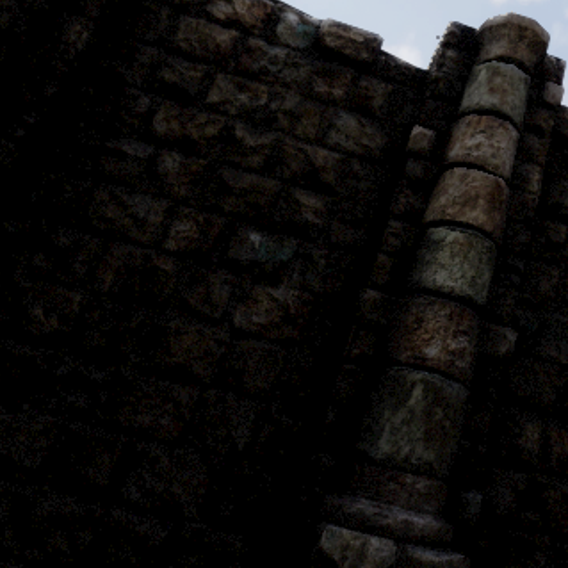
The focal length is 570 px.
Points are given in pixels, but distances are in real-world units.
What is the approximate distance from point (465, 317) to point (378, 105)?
239 centimetres

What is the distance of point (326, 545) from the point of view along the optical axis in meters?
3.61

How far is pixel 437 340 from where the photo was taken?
4196 mm

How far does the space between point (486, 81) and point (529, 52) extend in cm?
63

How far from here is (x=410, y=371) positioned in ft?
13.7

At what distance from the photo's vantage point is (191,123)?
5317mm

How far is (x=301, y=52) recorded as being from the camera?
5614 millimetres

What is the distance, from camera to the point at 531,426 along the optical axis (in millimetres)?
4673

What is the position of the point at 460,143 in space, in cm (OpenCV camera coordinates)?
(157, -126, 487)

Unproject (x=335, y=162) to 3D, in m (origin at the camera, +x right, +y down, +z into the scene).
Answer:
(0.49, -1.14, 5.29)

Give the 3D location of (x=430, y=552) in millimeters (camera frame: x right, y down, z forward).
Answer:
(946, 1737, 3625)

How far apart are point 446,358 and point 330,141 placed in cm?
238

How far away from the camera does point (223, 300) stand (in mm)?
4874

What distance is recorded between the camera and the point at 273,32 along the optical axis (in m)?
5.66

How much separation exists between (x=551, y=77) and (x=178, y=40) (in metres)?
3.68

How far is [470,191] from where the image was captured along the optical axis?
462 centimetres
